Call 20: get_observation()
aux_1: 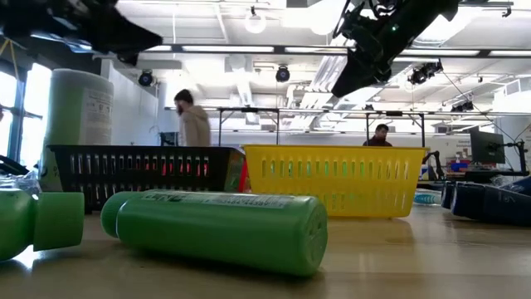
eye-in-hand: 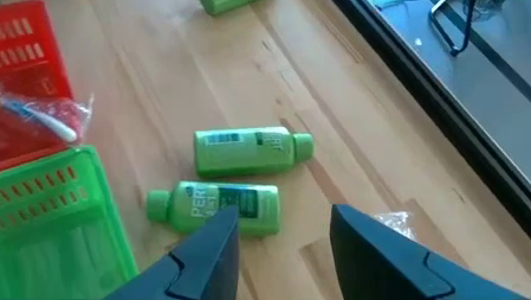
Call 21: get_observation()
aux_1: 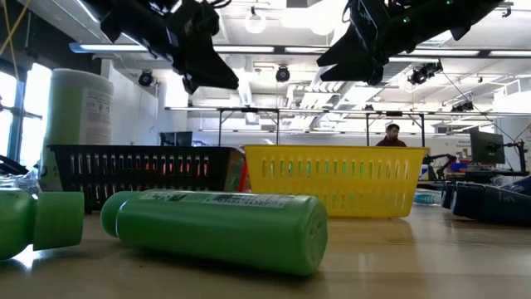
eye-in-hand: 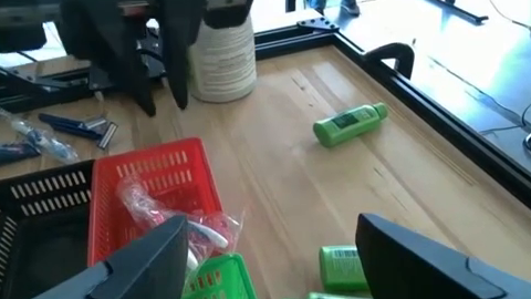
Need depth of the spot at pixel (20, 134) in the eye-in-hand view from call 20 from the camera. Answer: 0.309 m
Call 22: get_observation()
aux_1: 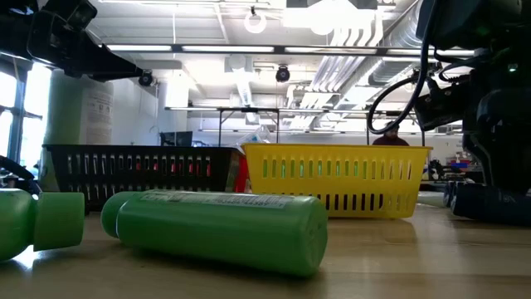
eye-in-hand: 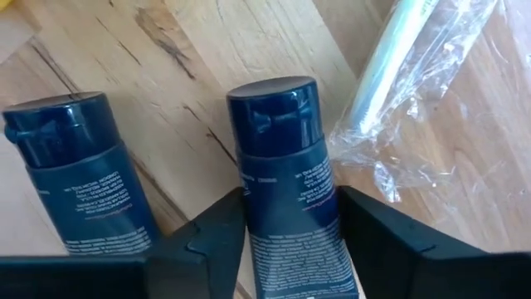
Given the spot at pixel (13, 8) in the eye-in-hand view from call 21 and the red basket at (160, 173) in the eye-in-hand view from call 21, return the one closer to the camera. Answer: The spot at pixel (13, 8) in the eye-in-hand view from call 21
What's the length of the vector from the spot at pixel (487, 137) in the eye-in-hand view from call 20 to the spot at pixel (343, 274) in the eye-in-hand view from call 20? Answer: 0.319 m
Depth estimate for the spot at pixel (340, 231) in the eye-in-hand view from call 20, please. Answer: 0.095 m
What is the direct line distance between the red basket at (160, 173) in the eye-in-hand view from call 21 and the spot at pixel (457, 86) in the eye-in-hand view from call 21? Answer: 2.131 m
